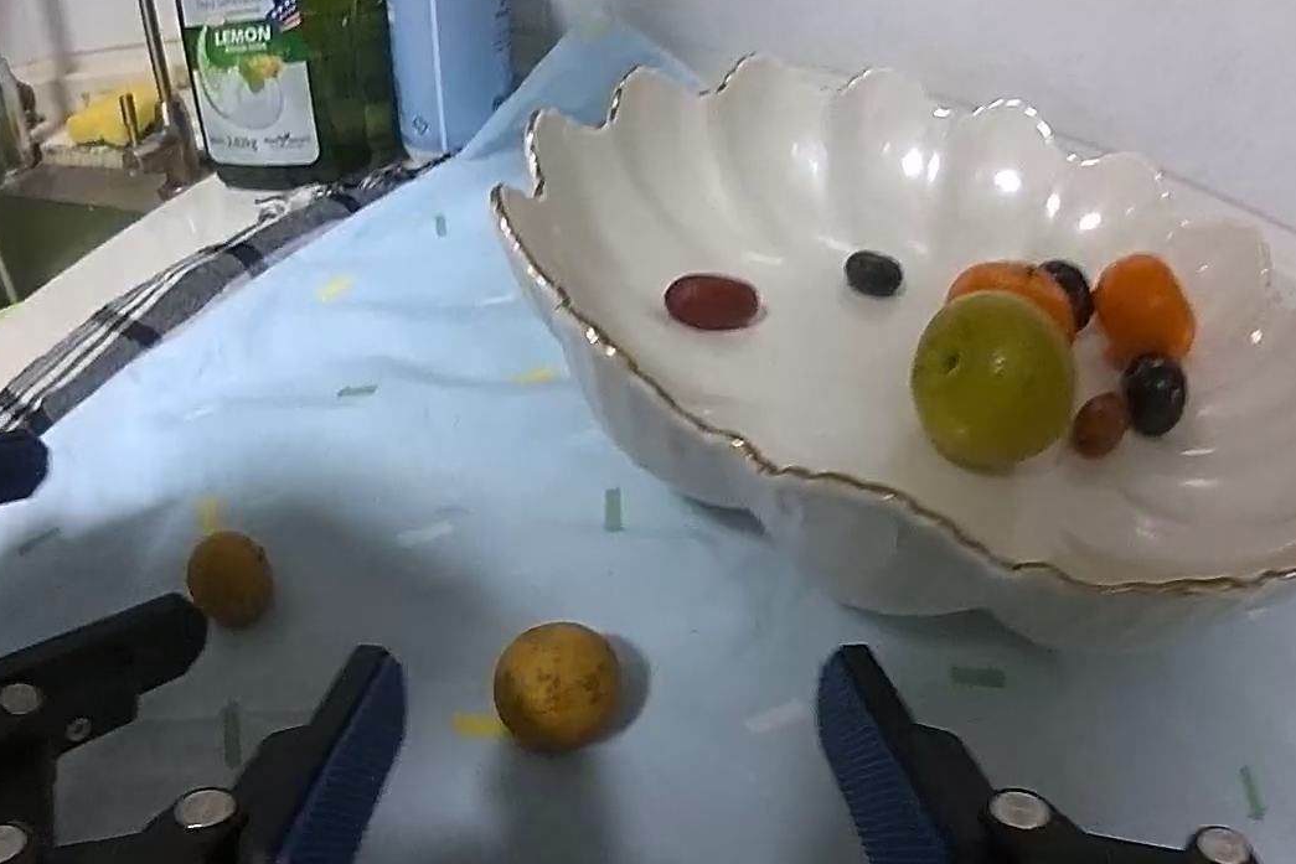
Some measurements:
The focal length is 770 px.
If the arm was aimed at the yellow-brown speckled fruit located at (554, 688) but stopped at the green fruit located at (989, 374), on which side of its target did it miss, right or left?
Answer:
Right
If I nudge the green fruit located at (989, 374) away from the yellow-brown speckled fruit located at (554, 688), which way does it travel in the photo, left or right?
Answer:
Right
